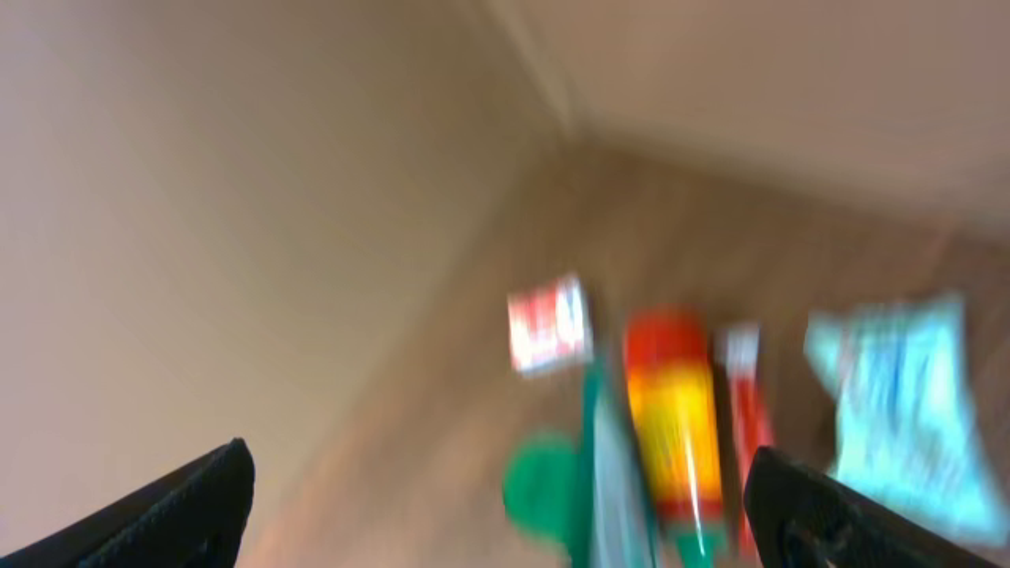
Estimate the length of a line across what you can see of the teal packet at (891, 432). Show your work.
Physical size ≈ 7.8 cm
Endpoints: (839, 443), (972, 417)
Size in the image = √((972 − 839)² + (443 − 417)²) = 136 px
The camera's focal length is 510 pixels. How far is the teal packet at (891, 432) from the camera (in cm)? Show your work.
Depth = focal length × physical size / size in the image = 510 × 7.8 / 136 = 29.2 cm
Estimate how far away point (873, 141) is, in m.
0.352
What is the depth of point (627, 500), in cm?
33.5
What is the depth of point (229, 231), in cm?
43.1
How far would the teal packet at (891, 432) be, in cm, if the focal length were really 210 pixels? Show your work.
Depth = focal length × physical size / size in the image = 210 × 7.8 / 136 = 12.0 cm
